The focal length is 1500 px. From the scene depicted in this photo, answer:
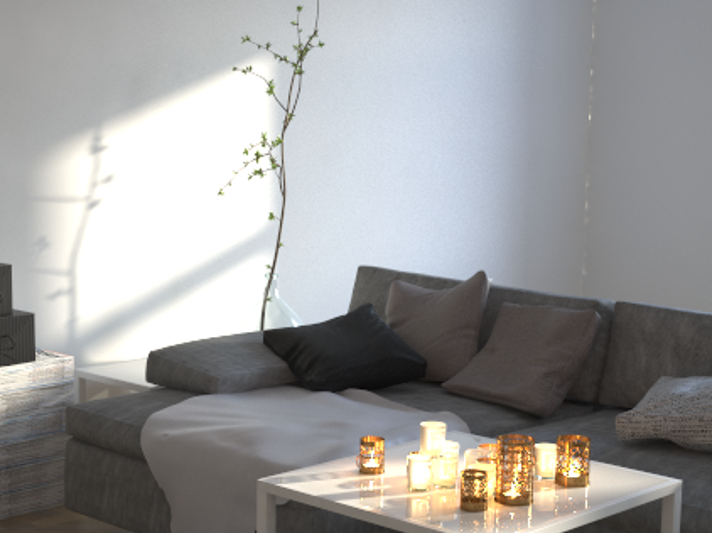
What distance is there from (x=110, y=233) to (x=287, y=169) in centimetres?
90

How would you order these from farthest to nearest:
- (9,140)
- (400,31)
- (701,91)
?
(701,91) → (400,31) → (9,140)

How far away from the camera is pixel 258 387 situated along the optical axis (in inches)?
184

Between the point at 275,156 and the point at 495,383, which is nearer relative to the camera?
the point at 495,383

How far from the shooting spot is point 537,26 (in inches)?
276

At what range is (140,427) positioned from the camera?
169 inches

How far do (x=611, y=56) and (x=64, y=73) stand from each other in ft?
10.3

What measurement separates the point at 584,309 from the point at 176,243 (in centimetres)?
161

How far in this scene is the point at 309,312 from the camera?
608 centimetres

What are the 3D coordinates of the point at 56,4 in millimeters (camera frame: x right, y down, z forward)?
(-1010, -884, 5031)

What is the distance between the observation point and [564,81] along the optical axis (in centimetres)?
721

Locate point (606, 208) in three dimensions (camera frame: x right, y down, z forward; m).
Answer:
(1.21, -0.28, 7.36)

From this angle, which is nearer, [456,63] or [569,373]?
[569,373]

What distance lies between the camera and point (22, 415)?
477cm

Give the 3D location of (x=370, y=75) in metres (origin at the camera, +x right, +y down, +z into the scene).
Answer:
(0.06, -0.79, 6.21)

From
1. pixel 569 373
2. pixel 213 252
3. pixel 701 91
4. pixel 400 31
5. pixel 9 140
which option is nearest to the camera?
pixel 569 373

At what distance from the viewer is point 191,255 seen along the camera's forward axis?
558cm

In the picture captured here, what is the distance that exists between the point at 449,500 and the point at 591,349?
1.54 m

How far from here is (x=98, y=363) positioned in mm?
5301

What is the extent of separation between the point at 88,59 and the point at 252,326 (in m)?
1.11

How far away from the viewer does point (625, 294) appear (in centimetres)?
733

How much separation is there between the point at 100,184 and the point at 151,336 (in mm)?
611
